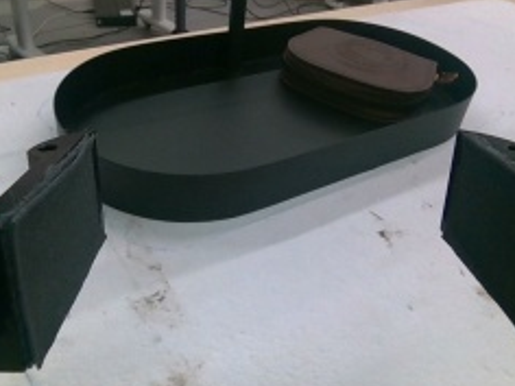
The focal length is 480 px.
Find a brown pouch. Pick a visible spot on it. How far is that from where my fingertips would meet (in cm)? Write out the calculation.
Where the fingertips would meet: pixel (271, 186), depth ≈ 11.4 cm
Brown pouch: pixel (352, 73), depth ≈ 32.5 cm
Forward = object depth − fingertip depth = 32.5 − 11.4 = 21.1 cm
Right of the fingertips ≈ 7.3 cm
Down from the fingertips ≈ -6.4 cm
Total distance = √(forward² + right² + down²) = √(21.1² + 7.3² + (-6.4)²) = 23.2 cm
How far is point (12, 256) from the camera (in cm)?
6.6
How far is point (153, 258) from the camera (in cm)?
21.6
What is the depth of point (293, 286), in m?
0.209
